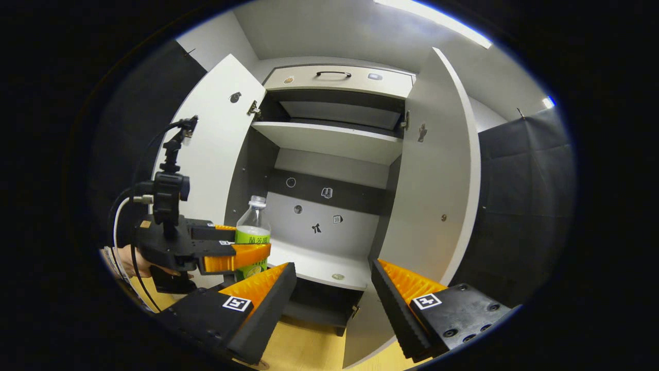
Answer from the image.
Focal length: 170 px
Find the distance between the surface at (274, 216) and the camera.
Approx. 26 inches.
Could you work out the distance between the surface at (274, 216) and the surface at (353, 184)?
Approx. 14 inches.
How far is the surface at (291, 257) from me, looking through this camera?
Approx. 19 inches.
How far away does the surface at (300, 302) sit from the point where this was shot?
Approx. 19 inches.
